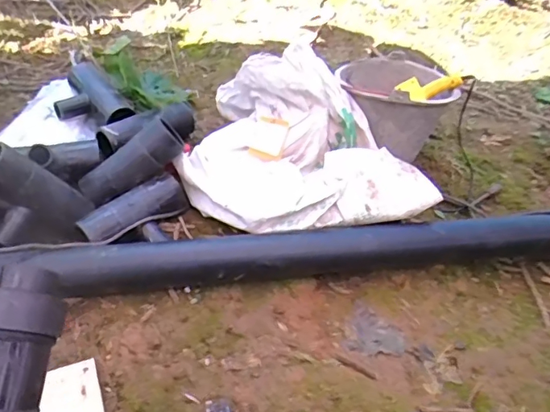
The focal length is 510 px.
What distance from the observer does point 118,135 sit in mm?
1200

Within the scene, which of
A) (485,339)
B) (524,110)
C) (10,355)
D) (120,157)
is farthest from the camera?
(524,110)

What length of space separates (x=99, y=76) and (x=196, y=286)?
0.722 m

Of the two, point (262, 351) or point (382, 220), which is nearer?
point (262, 351)

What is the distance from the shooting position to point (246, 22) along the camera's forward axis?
195.3 cm

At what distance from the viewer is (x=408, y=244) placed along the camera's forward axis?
3.587 feet

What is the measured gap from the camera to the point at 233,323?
0.944 meters

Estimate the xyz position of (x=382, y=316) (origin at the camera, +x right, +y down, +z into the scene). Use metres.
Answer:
(0.210, 0.217, 0.997)

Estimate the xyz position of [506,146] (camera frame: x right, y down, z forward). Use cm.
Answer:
(68.7, -17.5, 150.4)

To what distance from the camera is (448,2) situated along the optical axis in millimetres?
2175

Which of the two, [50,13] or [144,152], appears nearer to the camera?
[144,152]

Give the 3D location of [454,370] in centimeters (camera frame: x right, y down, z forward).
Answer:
(32.4, 29.7, 91.6)

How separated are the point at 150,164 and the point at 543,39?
5.774 feet

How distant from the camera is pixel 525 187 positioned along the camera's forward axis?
1.447m

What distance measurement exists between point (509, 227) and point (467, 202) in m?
0.181

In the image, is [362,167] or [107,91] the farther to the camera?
[107,91]

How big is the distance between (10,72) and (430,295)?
1.392 meters

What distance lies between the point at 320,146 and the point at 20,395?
0.997 meters

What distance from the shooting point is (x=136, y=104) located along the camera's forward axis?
139.7 cm

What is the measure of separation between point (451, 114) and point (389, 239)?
66.4cm

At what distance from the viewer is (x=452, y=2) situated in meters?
2.168

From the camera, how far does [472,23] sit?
2.010 metres

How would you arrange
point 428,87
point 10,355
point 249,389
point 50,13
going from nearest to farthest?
point 10,355 → point 249,389 → point 428,87 → point 50,13
